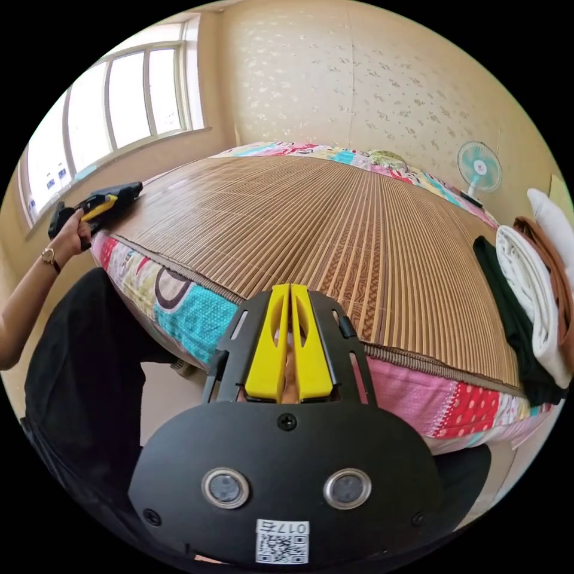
Is point (258, 190) farther from the camera than point (207, 289)?
Options: Yes | No
Yes
Length of the straight line joining point (252, 204) and point (235, 303)?
Options: 9 in | 19 in
9 in
Length of the straight line joining point (207, 289) and point (304, 173)?
Options: 21 in | 14 in
21 in
i need the depth for point (252, 204)
Options: 19 in | 12 in
12 in
Please report the distance between the lens and point (286, 205).
Options: 31 in | 8 in | 12 in | 19 in
12 in
Now find how far point (291, 204) is from point (258, 190).
Options: 5 in | 3 in
5 in
am i right that point (291, 204) is further from camera than point (235, 303)
Options: No | Yes
Yes
Check whether the distance from the camera to point (304, 173) exceeds 30 in.
Options: No | Yes
No
